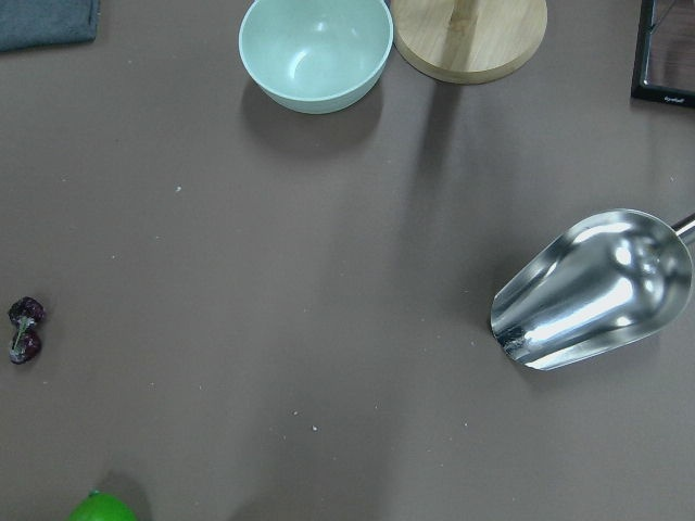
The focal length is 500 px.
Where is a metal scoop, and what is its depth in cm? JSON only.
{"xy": [611, 281], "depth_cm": 38.4}
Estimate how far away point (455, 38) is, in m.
0.477
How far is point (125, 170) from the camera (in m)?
0.477
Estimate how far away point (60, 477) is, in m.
0.403
